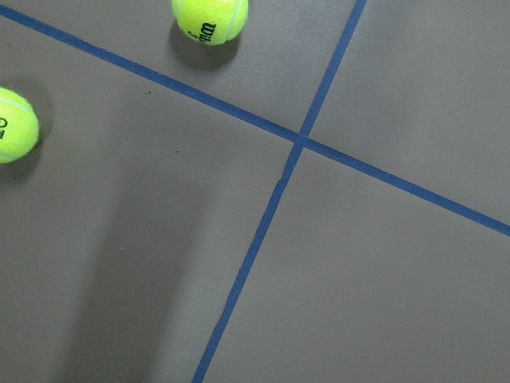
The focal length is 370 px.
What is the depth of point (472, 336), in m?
0.383
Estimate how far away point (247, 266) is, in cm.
37.4
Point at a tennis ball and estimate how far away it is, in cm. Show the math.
Location: (211, 21)
Opposite edges: (178, 22), (245, 22)
Size in the image = 245 - 178 = 67 px
Actual size ≈ 5.9 cm
Depth = focal length · actual size / size in the image = 370 · 5.9 / 67 = 32.6 cm
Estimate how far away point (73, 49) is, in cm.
36.6
